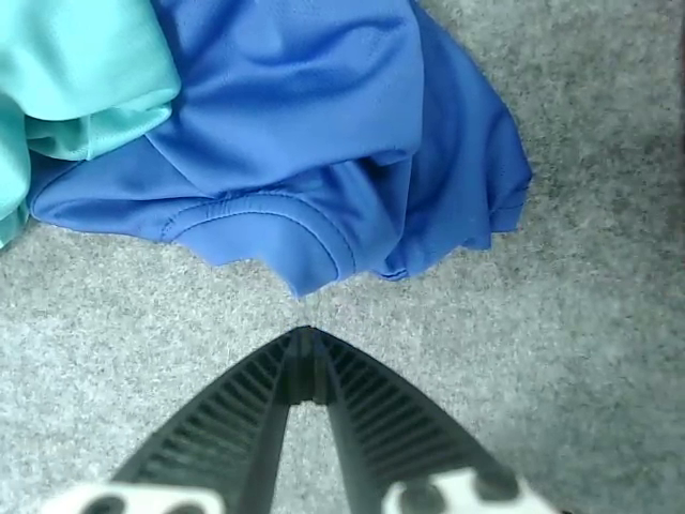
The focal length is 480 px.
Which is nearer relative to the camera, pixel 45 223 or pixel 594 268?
pixel 594 268

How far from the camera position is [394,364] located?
0.209m

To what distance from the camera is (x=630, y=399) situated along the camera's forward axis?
202 millimetres

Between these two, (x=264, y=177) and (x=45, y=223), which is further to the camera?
(x=45, y=223)

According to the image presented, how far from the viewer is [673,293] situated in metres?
0.194

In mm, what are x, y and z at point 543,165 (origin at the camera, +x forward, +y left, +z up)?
(191, -80, 37)

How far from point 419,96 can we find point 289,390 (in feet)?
0.311

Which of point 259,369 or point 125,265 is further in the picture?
point 125,265

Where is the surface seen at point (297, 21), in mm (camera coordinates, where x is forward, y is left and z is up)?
(142, 13, 69)

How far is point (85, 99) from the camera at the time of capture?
152mm

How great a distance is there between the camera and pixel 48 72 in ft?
0.473

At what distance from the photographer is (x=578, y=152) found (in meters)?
0.189

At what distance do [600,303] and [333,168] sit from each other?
0.124 meters

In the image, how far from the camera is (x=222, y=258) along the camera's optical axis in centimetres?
19.1

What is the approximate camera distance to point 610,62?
0.598 ft

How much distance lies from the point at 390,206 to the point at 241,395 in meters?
0.088

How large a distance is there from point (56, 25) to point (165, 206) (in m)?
0.076

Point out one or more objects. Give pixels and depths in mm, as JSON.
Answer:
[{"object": "blue shirt", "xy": [322, 130], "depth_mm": 157}]
